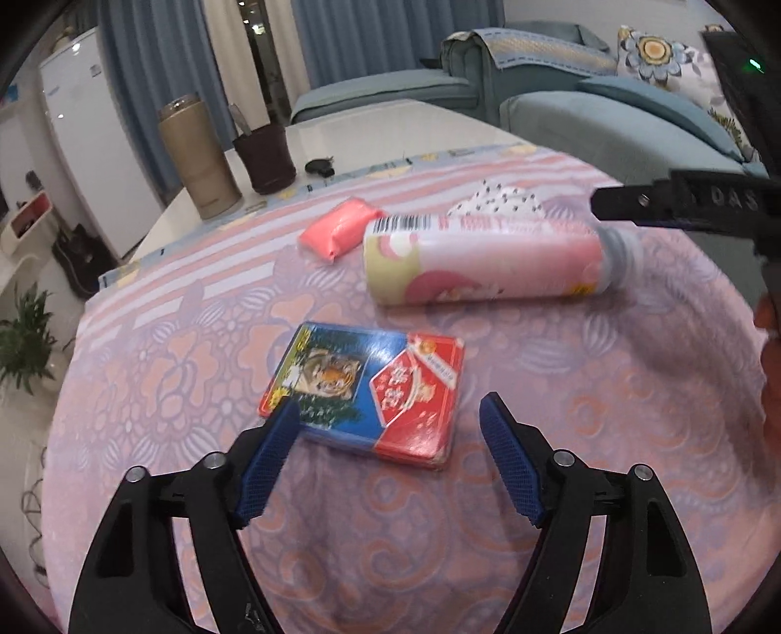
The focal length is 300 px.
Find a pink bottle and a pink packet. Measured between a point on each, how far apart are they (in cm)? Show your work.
Pink bottle: at (482, 260), depth ≈ 14.2 cm
Pink packet: at (339, 228), depth ≈ 21.6 cm
Gap in the image plane ≈ 9.3 cm
Depth gap = 21.6 - 14.2 = 7.4 cm
Straight-line distance = √(gap in the image plane² + depth gap²) = √(9.3² + 7.4²) = 11.9 cm
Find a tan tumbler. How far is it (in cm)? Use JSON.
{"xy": [197, 156], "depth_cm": 28.1}
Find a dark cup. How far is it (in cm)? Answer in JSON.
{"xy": [266, 159], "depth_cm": 33.0}
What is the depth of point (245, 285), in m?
0.224
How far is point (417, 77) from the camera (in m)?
1.012
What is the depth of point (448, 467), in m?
0.118
